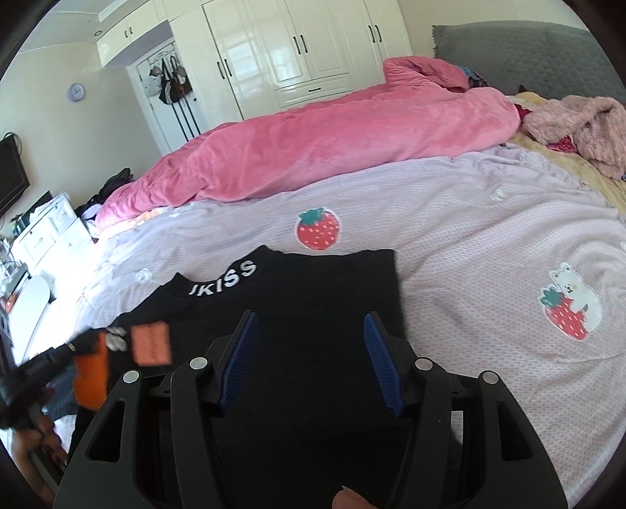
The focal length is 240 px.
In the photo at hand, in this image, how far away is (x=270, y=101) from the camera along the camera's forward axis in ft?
6.89

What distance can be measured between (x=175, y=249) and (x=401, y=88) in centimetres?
100.4

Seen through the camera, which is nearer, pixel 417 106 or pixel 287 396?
pixel 287 396

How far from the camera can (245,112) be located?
213.6cm

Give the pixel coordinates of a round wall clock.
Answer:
(76,92)

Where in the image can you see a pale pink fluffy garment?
(578, 125)

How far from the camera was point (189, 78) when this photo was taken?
5.768 feet

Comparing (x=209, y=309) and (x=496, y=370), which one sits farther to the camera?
(x=209, y=309)

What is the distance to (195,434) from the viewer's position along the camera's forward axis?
44 millimetres

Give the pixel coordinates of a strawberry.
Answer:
[568, 321]

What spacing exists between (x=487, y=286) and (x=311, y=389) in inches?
7.26

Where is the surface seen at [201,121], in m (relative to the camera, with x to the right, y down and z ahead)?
(-1.452, -1.814, 2.582)

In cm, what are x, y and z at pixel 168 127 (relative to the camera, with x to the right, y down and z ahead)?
(-197.9, -180.3, 253.5)

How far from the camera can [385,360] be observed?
0.08 m

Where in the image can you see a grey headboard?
[520, 51]

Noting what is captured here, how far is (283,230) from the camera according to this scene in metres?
0.33

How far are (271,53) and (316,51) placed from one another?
0.46 m

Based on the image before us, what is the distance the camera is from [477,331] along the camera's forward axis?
0.513ft

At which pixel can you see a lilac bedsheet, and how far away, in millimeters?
(449,243), 234 millimeters

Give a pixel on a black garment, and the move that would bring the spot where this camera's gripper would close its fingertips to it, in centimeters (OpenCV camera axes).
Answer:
(313,297), offset (0.1, 0.0, 9.1)

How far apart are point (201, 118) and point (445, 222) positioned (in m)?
3.34

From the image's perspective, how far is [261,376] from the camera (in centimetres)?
17.6
